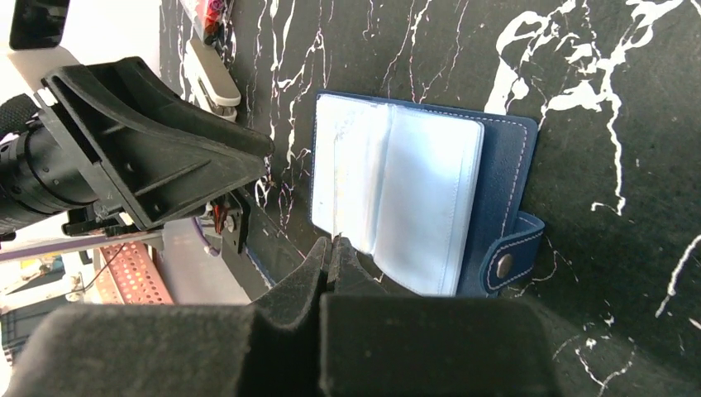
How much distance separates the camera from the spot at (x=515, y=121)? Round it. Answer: 15 centimeters
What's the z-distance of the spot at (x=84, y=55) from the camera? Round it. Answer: 55 centimeters
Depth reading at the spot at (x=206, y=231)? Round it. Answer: 51 centimeters
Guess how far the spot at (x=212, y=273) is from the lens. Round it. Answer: 52 centimeters
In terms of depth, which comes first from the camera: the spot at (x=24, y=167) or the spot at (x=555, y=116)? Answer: the spot at (x=555, y=116)
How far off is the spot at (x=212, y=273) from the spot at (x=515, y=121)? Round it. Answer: 47 centimeters
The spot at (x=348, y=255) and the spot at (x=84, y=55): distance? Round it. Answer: 65 centimeters
